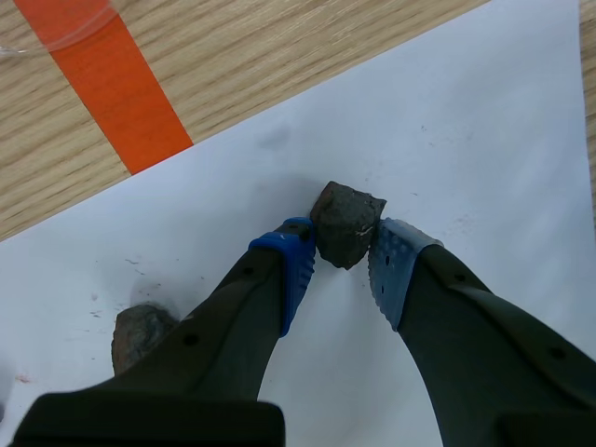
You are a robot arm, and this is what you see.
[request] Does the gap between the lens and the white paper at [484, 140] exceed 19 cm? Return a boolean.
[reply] False
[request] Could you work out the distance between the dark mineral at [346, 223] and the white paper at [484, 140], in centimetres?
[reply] 5.2
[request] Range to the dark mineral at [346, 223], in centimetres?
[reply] 11.8
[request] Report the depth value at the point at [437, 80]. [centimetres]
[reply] 10.8
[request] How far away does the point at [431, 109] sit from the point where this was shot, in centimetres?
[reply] 11.1
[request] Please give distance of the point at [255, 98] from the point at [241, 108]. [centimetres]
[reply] 0.5
